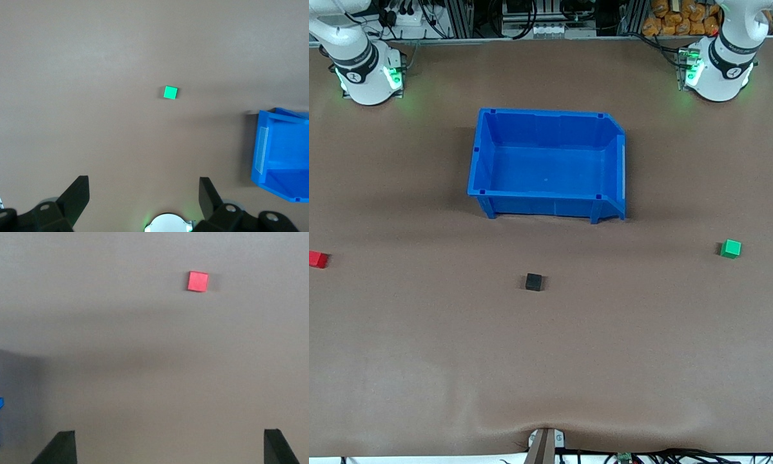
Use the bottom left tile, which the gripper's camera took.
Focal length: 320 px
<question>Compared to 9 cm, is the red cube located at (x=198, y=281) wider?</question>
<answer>No.</answer>
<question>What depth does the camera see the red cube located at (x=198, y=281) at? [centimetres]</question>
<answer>62.7 cm.</answer>
